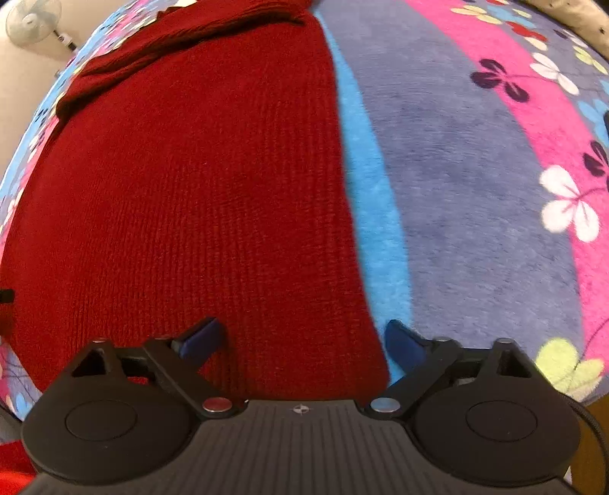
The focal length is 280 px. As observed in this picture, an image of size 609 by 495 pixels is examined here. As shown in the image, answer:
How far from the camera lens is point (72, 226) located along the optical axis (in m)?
0.216

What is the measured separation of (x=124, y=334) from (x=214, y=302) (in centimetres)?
6.6

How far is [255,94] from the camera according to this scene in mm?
204

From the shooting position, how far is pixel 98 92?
30.9cm

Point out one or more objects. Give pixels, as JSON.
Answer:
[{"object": "white standing fan", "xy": [30, 19]}]

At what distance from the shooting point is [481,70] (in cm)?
18.3

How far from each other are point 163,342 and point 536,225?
20.9 centimetres

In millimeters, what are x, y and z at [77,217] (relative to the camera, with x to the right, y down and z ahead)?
(-222, -38, 218)

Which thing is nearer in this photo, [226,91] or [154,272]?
[154,272]

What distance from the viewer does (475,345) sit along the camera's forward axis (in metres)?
0.129

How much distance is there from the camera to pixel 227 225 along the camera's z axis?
17.4 cm

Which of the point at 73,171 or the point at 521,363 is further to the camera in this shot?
the point at 73,171

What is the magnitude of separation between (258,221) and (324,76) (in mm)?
134

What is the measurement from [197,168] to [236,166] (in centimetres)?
3.4

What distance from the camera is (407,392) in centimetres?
6.2

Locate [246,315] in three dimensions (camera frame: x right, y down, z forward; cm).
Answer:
(-2.9, 3.2, 14.8)

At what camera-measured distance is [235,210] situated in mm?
176

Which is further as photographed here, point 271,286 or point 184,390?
point 271,286
